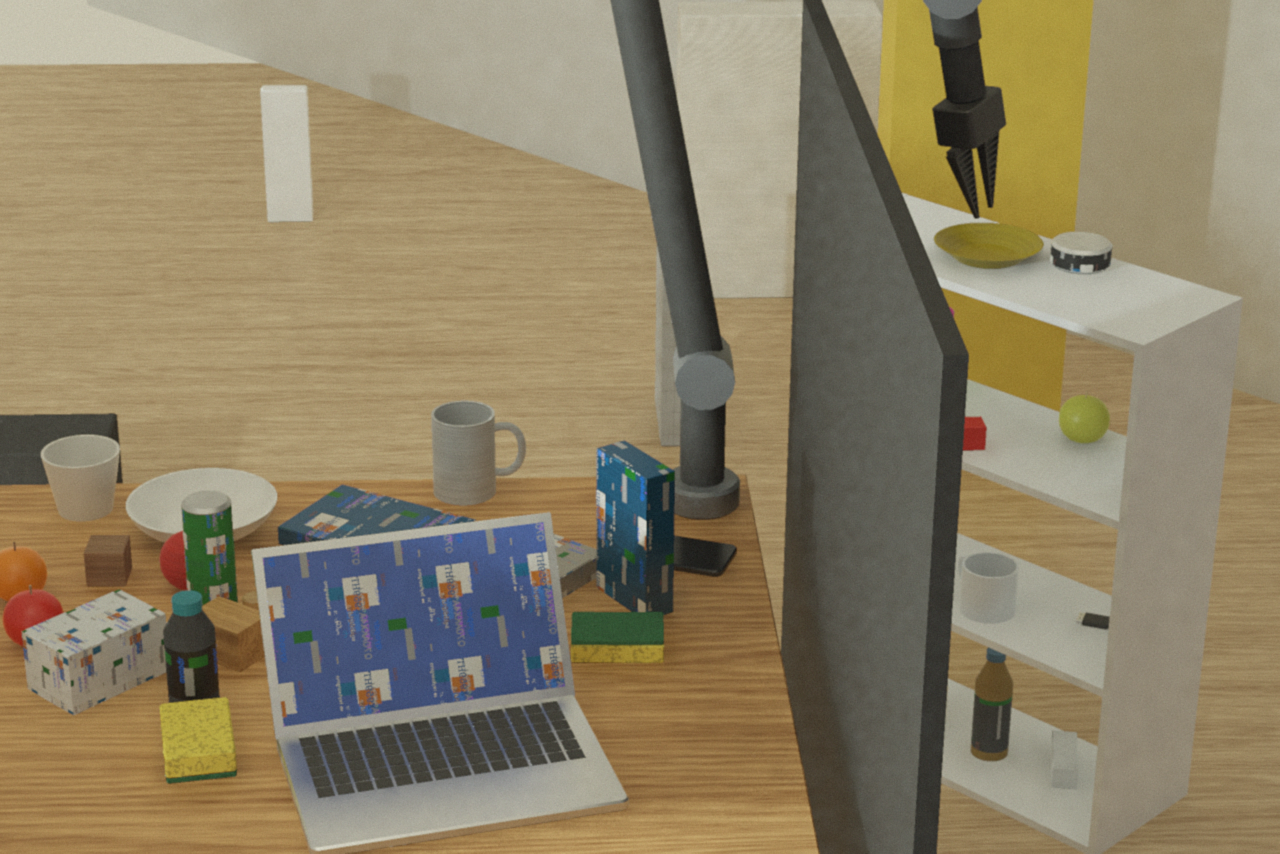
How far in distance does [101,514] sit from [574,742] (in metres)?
0.759

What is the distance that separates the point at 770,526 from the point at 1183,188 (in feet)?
3.920

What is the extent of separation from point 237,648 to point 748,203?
9.990 feet

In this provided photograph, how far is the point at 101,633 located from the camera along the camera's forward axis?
8.598 feet

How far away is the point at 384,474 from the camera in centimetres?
484.2

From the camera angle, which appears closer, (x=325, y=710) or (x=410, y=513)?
(x=325, y=710)

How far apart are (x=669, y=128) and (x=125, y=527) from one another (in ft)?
2.572

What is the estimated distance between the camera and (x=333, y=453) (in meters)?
4.924

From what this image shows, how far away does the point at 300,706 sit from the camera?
2557 millimetres

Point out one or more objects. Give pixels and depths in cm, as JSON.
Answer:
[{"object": "can", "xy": [209, 545], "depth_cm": 274.7}, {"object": "bottle", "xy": [190, 651], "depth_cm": 258.4}]

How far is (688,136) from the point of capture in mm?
5495

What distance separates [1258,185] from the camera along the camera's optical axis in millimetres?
5047

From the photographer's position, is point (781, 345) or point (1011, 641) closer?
point (1011, 641)

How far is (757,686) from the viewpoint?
266.9 centimetres

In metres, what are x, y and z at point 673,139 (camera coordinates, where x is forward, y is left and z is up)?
(2.840, -0.037, 0.316)

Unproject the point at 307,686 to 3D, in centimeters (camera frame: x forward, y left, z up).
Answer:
(256.1, 33.0, -25.7)

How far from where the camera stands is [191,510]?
107.68 inches

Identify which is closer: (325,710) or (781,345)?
(325,710)
